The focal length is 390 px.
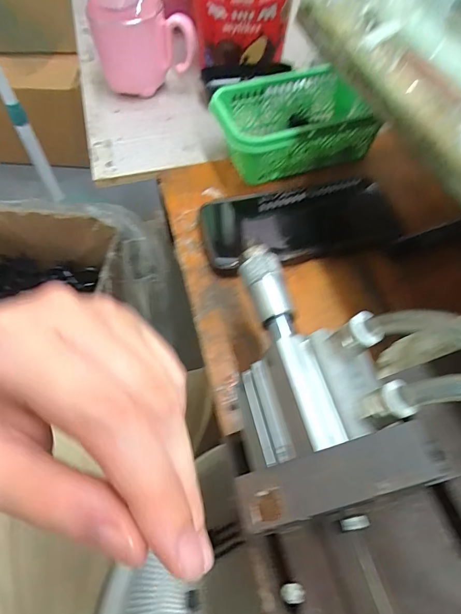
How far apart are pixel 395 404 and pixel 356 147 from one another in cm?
30.3

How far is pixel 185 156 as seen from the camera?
0.403 meters

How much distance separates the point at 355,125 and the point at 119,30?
26.9 cm

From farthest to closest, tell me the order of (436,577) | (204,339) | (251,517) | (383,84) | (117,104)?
(117,104)
(204,339)
(383,84)
(436,577)
(251,517)

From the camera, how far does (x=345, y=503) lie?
0.434 ft

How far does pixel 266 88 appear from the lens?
0.378 m

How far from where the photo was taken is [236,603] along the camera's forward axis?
1.418ft

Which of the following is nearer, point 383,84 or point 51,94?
point 383,84

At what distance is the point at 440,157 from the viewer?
0.607ft

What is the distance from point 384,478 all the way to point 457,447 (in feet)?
0.265

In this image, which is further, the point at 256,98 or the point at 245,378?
the point at 256,98

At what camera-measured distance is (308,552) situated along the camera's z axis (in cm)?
18.6

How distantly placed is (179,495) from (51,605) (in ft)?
1.106

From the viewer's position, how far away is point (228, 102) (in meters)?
0.376

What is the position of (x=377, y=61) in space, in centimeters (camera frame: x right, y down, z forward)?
(8.8, -14.7, 23.1)

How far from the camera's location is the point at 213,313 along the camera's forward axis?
295mm

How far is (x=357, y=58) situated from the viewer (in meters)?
0.239

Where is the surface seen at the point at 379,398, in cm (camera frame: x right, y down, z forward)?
(5.8, 3.6, 15.1)

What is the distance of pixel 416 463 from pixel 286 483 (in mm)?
45

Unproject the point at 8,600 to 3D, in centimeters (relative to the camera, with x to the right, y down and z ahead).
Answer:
(-17.8, 23.5, 30.8)

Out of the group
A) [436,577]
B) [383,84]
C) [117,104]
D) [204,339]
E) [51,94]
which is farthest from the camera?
[51,94]

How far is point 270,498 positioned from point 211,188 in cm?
29.4

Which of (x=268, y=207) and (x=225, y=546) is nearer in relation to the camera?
(x=268, y=207)
